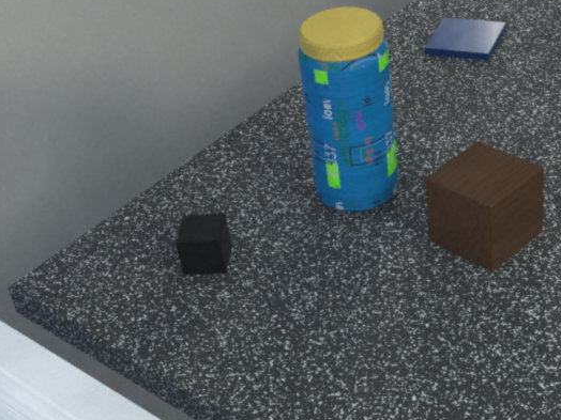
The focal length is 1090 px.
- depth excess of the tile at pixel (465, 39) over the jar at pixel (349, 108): 25.3 centimeters.
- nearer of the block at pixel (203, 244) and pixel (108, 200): The block at pixel (203, 244).
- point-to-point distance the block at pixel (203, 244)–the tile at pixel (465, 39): 39.3 centimeters.
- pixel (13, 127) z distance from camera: 117.1 centimeters.
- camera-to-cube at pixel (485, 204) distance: 76.8 centimeters.
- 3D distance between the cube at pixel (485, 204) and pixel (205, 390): 23.4 centimeters.
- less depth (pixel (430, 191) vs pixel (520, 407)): Pixel (520, 407).
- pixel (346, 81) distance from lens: 80.1 centimeters.
